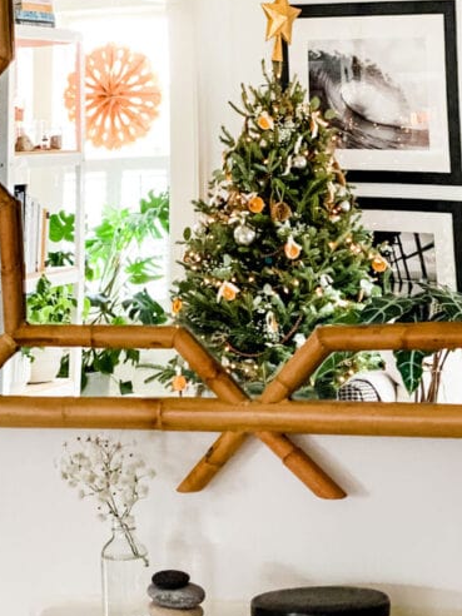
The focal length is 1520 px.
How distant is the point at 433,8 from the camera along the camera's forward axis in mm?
1528

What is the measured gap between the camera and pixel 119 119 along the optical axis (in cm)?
166

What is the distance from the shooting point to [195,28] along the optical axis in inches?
63.8

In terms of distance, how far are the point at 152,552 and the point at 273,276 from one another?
0.37m

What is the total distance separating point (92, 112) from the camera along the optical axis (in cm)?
168

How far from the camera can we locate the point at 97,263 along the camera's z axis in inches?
66.0

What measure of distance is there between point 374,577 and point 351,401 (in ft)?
0.64

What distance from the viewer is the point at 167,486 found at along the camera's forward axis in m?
1.71

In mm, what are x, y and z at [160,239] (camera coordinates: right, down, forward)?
(-75, -73, 1635)

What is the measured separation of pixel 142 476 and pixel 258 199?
352mm

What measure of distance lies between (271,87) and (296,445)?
0.38 meters

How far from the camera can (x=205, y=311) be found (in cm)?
162

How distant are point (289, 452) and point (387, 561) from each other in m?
0.16

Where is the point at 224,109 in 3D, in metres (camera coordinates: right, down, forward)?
(-0.01, -0.21, 1.61)

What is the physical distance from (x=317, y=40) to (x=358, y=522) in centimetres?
51

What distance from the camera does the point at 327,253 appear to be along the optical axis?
156 centimetres

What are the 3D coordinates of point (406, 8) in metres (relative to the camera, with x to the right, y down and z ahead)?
(0.18, -0.30, 1.53)

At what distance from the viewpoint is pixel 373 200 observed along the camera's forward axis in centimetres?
154
